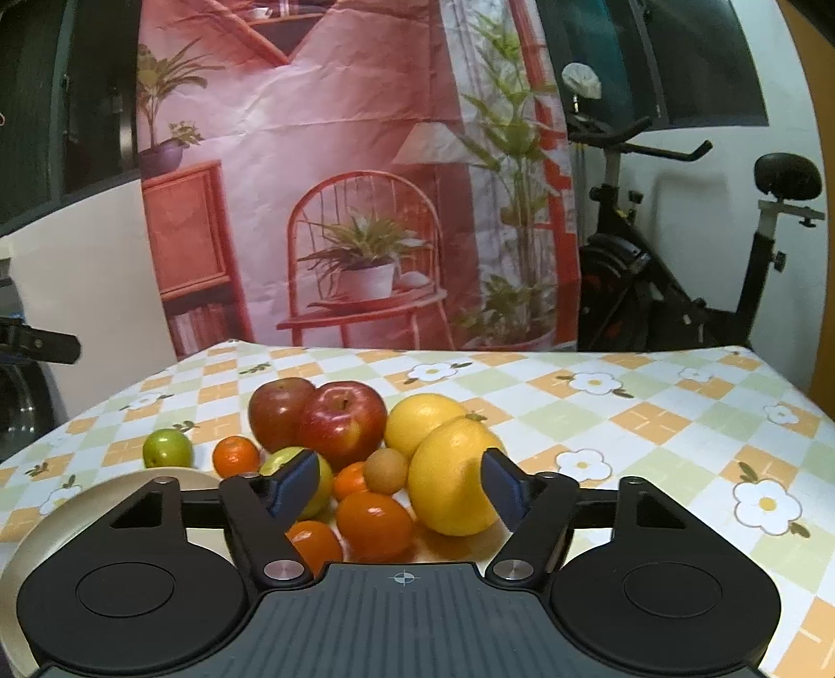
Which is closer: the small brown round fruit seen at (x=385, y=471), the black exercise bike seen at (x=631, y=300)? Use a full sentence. Checking the small brown round fruit seen at (x=385, y=471) against the black exercise bike seen at (x=631, y=300), the one with less depth is the small brown round fruit.
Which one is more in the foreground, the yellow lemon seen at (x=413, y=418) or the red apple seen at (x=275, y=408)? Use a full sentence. Between the yellow lemon seen at (x=413, y=418) and the red apple seen at (x=275, y=408), the one more in the foreground is the yellow lemon.
